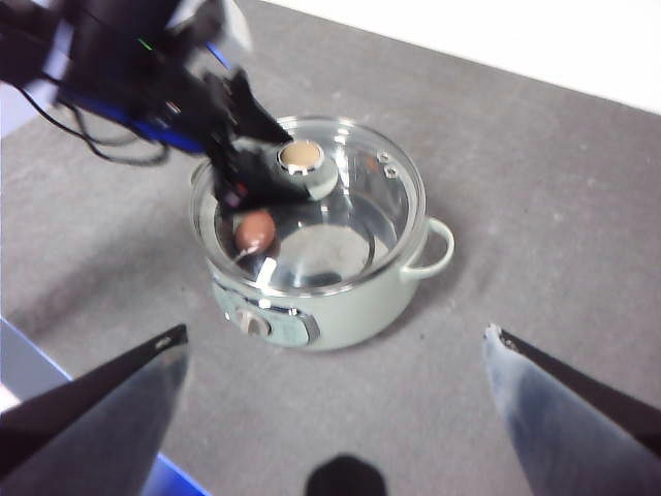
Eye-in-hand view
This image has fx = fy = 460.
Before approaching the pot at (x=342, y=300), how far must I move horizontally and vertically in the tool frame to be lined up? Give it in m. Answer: The alignment correction needed for the pot at (x=342, y=300) in the gripper's own frame is 0.004 m right and 0.127 m down.
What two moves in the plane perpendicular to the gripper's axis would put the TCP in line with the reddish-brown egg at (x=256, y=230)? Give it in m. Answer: The gripper should go 0.094 m left and 0.105 m down.
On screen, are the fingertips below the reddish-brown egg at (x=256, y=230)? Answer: Yes.
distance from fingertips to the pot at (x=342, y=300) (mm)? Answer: Roughly 292 mm.
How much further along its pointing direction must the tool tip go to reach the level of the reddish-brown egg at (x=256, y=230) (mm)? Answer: 391 mm along the approach axis.
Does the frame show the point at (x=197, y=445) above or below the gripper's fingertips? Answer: In the frame, the point at (x=197, y=445) is below the gripper's fingertips.
